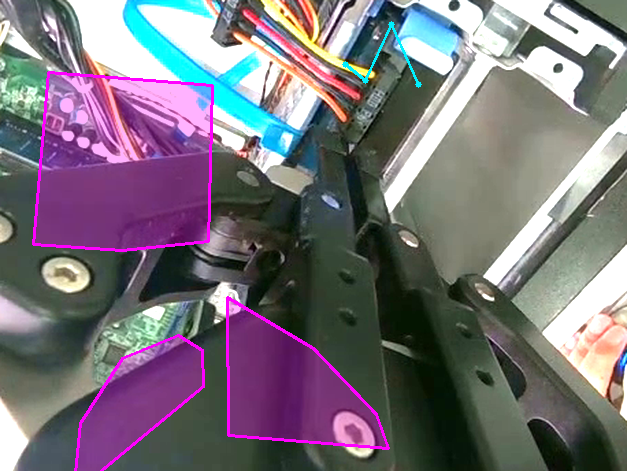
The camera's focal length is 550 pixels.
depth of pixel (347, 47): 15.8 centimeters
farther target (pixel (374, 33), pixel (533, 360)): pixel (374, 33)
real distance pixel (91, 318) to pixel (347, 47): 11.9 centimeters
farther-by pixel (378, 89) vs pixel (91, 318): 8.2 centimeters
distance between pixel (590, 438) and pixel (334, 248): 5.3 centimeters
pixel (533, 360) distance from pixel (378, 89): 8.1 centimeters
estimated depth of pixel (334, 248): 9.7 centimeters
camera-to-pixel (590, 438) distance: 9.3 centimeters
